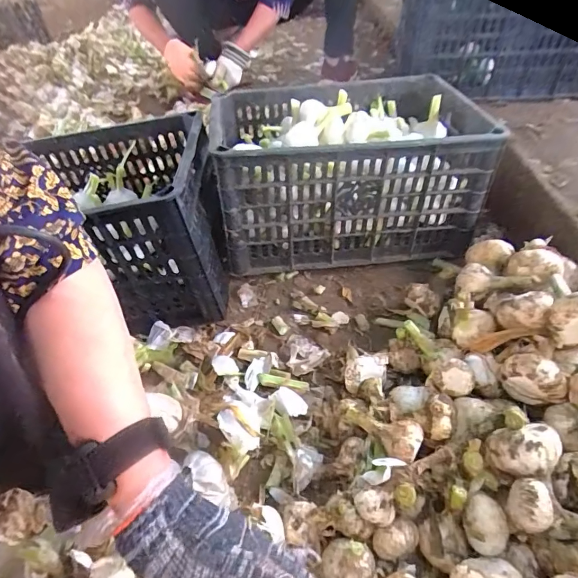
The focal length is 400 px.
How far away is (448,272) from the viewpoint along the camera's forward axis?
0.613 metres

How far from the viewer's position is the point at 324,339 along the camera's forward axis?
0.606 m

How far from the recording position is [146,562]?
217 millimetres

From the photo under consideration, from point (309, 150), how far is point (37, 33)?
2.219m

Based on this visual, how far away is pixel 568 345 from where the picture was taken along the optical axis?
1.442 ft

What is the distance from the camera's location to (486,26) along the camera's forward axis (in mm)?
841

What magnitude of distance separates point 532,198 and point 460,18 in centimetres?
46.3

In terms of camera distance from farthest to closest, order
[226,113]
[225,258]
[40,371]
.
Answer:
[226,113] > [225,258] > [40,371]

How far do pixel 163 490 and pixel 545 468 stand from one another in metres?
0.336

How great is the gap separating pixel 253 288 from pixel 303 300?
0.297 ft

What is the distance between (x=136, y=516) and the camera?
0.744 feet

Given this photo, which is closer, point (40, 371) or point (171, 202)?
point (40, 371)

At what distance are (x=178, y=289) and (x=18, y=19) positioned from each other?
2241 millimetres

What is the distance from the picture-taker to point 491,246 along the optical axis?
1.904ft

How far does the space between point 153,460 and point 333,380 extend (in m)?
0.328

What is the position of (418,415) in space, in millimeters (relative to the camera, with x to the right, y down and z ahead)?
(142, 139, 435)

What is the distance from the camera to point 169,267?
0.543 m

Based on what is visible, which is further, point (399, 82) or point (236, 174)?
point (399, 82)

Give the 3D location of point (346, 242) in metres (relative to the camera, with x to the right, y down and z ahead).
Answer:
(0.101, -0.082, 0.694)

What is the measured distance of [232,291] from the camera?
67.4cm

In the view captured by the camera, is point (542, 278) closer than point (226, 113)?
Yes

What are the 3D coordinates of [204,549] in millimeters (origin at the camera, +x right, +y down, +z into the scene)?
(-47, 143, 218)

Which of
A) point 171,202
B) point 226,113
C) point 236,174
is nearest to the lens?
point 171,202
